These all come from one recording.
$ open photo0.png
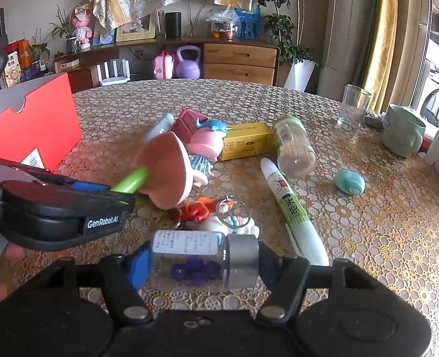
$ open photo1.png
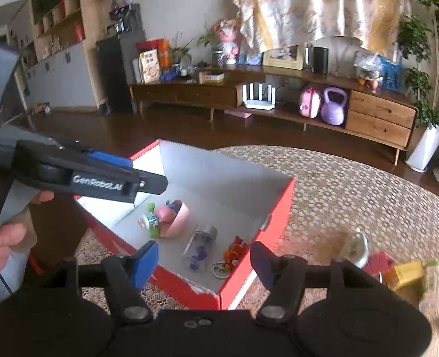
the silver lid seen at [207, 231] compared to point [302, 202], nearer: The silver lid seen at [207, 231].
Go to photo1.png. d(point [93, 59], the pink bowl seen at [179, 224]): 2895 millimetres.
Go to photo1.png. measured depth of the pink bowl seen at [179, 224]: 378 millimetres.
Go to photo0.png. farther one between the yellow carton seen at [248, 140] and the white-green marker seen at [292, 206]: The yellow carton.
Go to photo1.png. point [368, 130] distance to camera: 1374 millimetres.
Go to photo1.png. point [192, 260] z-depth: 344 millimetres.
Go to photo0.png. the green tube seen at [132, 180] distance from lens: 209 millimetres.
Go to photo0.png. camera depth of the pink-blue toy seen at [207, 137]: 231 millimetres.
